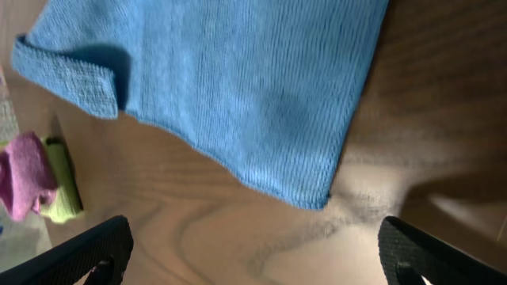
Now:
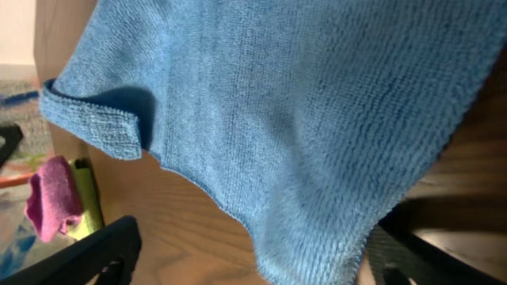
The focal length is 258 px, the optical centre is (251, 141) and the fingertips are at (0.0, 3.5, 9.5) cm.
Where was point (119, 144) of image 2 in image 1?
[95, 99]
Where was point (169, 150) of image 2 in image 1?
[146, 102]
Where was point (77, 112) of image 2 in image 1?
[51, 65]
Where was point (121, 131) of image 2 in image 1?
[97, 85]
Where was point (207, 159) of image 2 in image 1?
[181, 104]
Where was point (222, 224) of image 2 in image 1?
[195, 166]
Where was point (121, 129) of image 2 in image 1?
[97, 83]
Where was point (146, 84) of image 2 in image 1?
[121, 41]
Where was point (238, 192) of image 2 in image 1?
[208, 127]
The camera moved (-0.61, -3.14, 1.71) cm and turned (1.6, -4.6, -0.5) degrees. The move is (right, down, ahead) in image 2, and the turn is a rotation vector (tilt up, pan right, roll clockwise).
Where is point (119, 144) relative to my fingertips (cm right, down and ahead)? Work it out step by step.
In image 1: (95, 99)
Lens distortion: small
Corrected for the turn = (95, 99) rotated by (-1.6, 4.6, 0.5) degrees = (123, 107)
Parallax in y = 107 - 144 = -37 px
Pixels from centre = 107 - 141 = -34 px
Depth = (focal length * move down - pixels from centre * move ahead) / parallax = (258 * (-3.14) - (-34) * 1.71) / (-37) = (-810.12 - (-58.14)) / (-37) = -751.98 / (-37) = 20.3 cm
Right of the camera = (x - centre x) * depth / focal length = (119 - 251) * 20.3 / 258 = -10.4 cm
Down from the camera = (y - centre y) * depth / focal length = (144 - 141) * 20.3 / 258 = 0.2 cm
From the fingertips = (right, down, depth) - fingertips = (-10.4, 0.2, 20.3) - (0.0, 3.5, 9.5) = (-10.4, -3.3, 10.8) cm
Would the fingertips close on that exact spot? no
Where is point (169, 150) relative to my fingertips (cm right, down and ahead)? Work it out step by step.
In image 1: (146, 102)
Lens distortion: small
Corrected for the turn = (146, 102) rotated by (-1.6, 4.6, 0.5) degrees = (170, 110)
Parallax in y = 110 - 150 = -40 px
Pixels from centre = 110 - 141 = -31 px
Depth = (focal length * move down - pixels from centre * move ahead) / parallax = (258 * (-3.14) - (-31) * 1.71) / (-40) = (-810.12 - (-53.01)) / (-40) = -757.11 / (-40) = 18.9 cm
Right of the camera = (x - centre x) * depth / focal length = (169 - 251) * 18.9 / 258 = -6.0 cm
Down from the camera = (y - centre y) * depth / focal length = (150 - 141) * 18.9 / 258 = 0.7 cm
From the fingertips = (right, down, depth) - fingertips = (-6.0, 0.7, 18.9) - (0.0, 3.5, 9.5) = (-6.0, -2.8, 9.4) cm
Would the fingertips close on that exact spot? no
